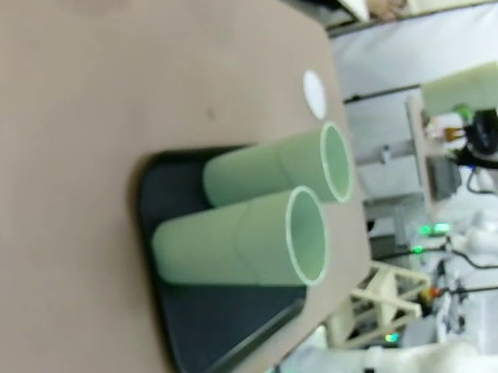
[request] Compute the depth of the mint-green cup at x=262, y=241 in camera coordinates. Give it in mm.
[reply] It's about 394 millimeters away.
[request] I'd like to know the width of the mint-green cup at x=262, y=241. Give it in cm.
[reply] That'd be about 7.1 centimeters.
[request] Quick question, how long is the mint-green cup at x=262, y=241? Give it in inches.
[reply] 6.7 inches or so.
